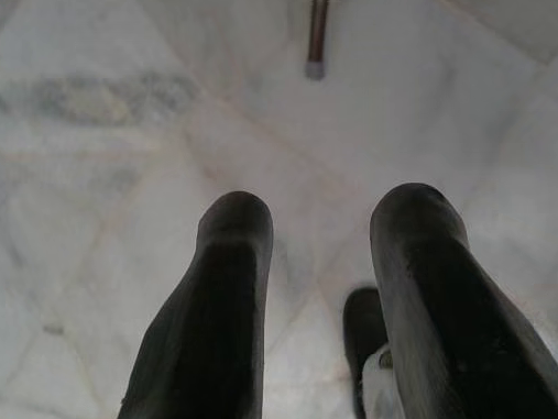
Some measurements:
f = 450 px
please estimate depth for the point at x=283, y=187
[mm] About 608 mm.
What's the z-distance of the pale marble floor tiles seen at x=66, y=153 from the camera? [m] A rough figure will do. Somewhere near 0.65 m.
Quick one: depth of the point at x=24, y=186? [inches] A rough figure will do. Estimated at 26 in.
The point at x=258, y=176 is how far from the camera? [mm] About 612 mm from the camera.
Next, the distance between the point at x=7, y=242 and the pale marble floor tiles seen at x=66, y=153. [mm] ~161 mm
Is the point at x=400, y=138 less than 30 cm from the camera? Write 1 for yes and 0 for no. 0
